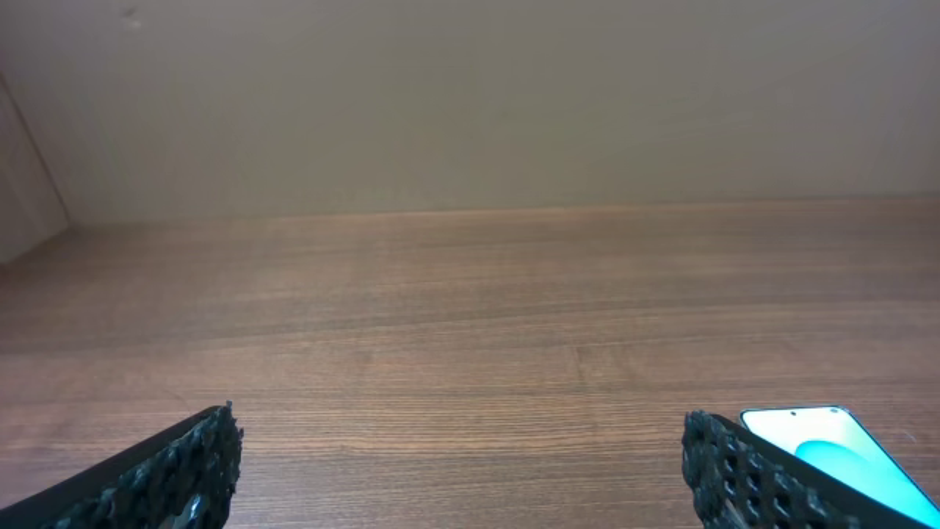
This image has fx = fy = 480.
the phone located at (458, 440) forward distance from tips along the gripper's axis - 153 mm
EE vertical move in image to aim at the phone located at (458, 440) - down
